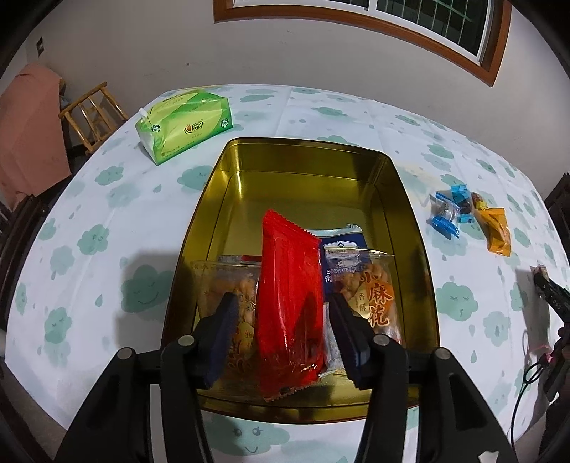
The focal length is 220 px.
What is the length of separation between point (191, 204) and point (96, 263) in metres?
0.134

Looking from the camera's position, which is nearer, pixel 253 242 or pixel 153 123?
pixel 253 242

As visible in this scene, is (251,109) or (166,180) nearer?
(166,180)

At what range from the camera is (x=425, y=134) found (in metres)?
0.358

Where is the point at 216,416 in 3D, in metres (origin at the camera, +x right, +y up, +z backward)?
(-0.051, -0.130, -0.119)

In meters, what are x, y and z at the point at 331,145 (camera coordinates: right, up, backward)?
(0.050, 0.102, -0.212)

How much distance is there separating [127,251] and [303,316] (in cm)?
19.1

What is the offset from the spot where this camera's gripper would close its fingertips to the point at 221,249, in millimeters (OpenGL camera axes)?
(-57, 28, -63)

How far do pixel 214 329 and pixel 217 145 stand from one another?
0.909 feet

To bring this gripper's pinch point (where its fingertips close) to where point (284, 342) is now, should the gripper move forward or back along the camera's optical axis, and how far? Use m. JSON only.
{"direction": "back", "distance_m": 0.021}

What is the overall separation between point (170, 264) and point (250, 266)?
98 millimetres

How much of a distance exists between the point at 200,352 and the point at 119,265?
0.586 feet

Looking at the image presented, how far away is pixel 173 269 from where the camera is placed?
0.600 feet

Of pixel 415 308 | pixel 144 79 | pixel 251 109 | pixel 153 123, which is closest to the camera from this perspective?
pixel 415 308

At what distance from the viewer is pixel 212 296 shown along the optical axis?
12.9cm

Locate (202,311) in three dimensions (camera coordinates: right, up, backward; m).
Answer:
(-0.051, -0.043, -0.127)

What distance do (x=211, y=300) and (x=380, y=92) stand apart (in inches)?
48.61

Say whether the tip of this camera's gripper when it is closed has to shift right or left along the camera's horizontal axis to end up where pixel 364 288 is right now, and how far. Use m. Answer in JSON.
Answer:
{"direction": "right", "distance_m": 0.056}

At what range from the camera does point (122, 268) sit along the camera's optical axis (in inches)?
7.03

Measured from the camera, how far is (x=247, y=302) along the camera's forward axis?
0.417 feet

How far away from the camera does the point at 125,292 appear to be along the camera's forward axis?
16.6cm

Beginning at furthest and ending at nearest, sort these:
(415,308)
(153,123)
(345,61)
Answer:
1. (345,61)
2. (153,123)
3. (415,308)

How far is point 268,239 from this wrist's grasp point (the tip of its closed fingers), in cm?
3.7

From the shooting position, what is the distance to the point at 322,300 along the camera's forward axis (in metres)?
0.135

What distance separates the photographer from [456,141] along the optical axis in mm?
375

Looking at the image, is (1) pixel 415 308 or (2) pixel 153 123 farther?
(2) pixel 153 123

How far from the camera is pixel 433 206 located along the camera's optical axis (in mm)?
240
